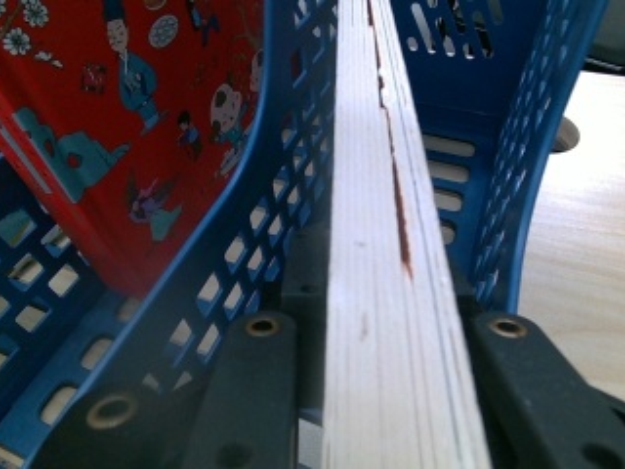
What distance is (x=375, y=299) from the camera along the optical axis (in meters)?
0.07

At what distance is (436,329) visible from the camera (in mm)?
64

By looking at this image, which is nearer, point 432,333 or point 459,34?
point 432,333

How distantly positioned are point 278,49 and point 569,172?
0.670 ft

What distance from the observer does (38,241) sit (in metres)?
0.17

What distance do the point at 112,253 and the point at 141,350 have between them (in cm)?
9.5

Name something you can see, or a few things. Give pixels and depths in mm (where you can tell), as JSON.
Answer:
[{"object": "thin book", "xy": [387, 256]}, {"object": "perforated divider", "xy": [268, 235], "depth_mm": 168}, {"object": "outer wall", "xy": [536, 165], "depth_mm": 111}]

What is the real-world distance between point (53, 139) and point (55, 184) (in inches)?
0.66

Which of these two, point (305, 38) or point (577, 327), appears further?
point (577, 327)

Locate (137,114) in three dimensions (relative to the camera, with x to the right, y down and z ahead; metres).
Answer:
(-0.066, -0.046, 0.162)

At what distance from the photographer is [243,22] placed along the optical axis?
209 mm

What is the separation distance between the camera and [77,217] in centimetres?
15.8

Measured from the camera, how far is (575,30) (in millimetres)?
107

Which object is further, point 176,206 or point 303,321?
point 176,206

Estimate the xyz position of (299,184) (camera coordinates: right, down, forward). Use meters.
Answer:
(-0.005, -0.022, 0.184)

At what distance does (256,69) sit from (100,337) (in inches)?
6.18

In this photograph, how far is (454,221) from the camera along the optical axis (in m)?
0.23

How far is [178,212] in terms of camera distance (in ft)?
0.67
